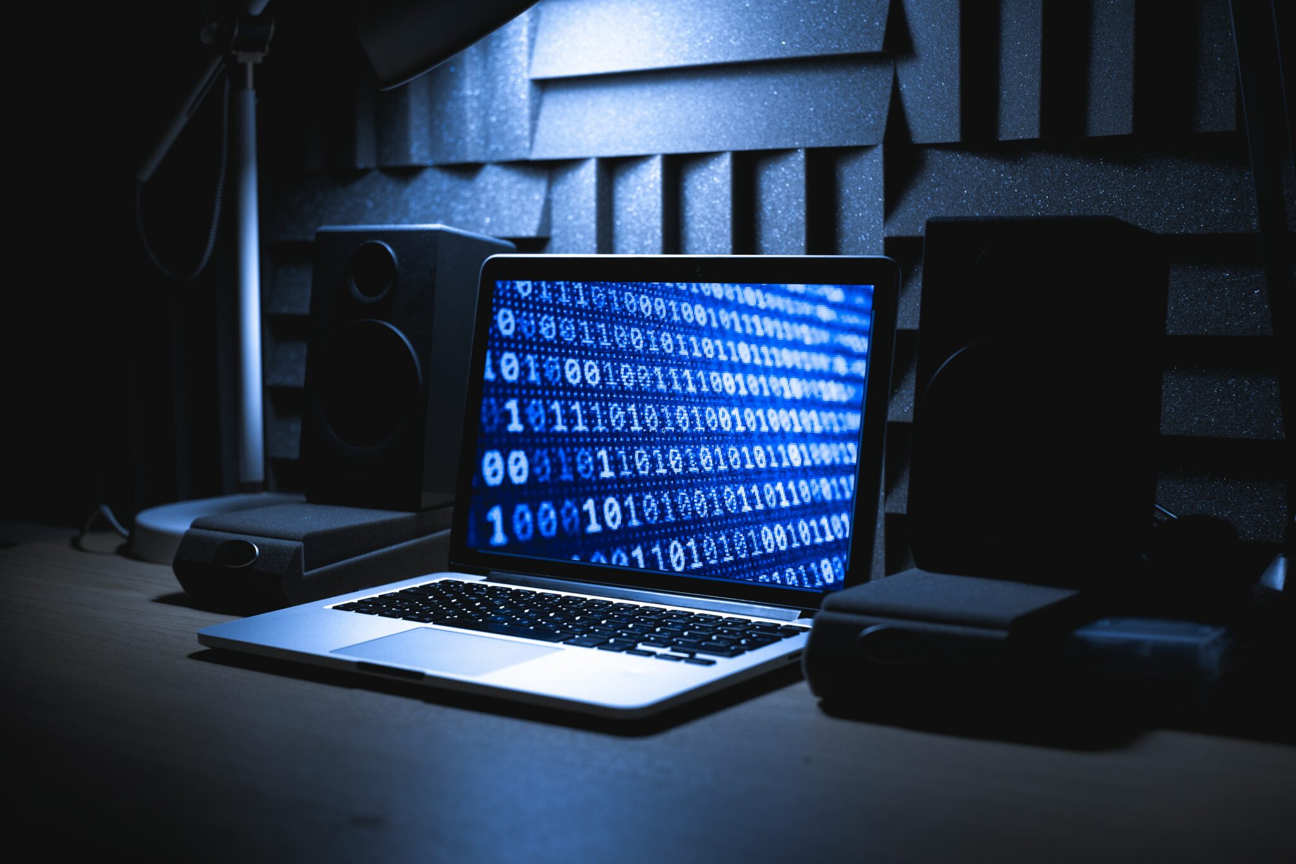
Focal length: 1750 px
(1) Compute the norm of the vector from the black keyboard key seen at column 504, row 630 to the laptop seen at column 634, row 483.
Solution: ~14.0 centimeters
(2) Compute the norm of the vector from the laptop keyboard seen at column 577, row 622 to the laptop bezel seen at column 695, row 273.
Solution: ~23.4 centimeters
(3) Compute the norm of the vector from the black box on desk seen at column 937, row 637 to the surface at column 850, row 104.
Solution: ~48.5 centimeters
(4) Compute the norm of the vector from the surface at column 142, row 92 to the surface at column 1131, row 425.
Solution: ~94.2 centimeters
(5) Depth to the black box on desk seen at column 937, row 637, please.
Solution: ~86.7 centimeters
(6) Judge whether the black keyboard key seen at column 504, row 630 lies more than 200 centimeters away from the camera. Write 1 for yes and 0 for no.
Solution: 0
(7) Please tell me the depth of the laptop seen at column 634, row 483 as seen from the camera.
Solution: ~107.6 centimeters
